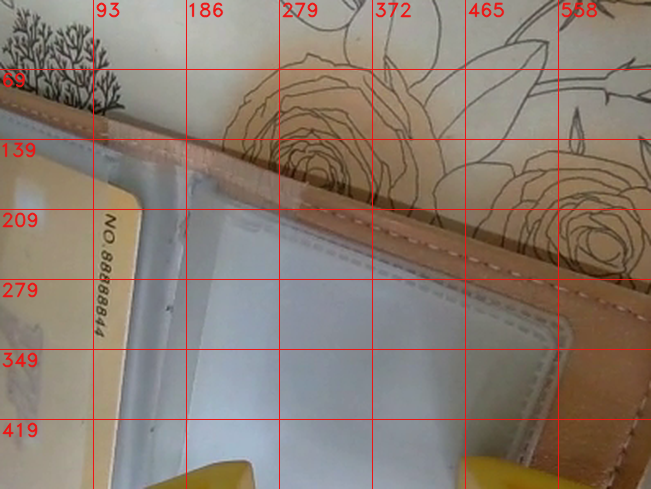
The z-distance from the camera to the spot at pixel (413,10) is 9 cm.
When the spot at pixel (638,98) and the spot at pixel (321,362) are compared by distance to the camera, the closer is the spot at pixel (638,98).
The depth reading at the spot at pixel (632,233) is 8 cm.
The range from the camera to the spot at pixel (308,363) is 11 cm.
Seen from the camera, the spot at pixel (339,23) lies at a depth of 10 cm.
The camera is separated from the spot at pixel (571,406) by 9 cm.
